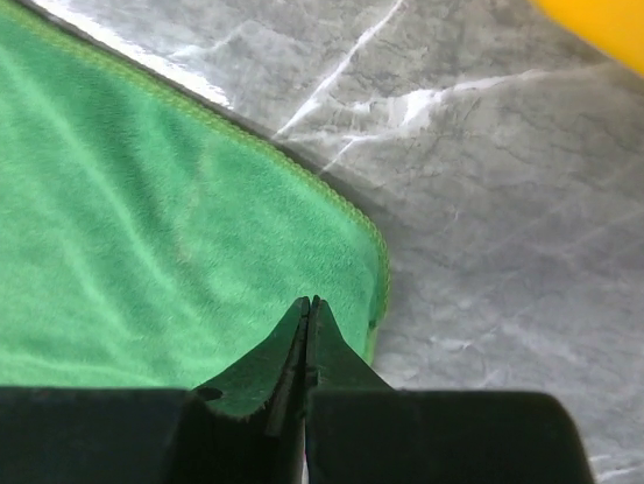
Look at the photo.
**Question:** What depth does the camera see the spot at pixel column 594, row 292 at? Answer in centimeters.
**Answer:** About 17.6 cm.

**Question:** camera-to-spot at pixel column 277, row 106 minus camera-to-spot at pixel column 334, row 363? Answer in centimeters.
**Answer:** About 6.5 cm further away.

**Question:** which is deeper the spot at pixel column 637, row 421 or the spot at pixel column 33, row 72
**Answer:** The more distant is the spot at pixel column 637, row 421.

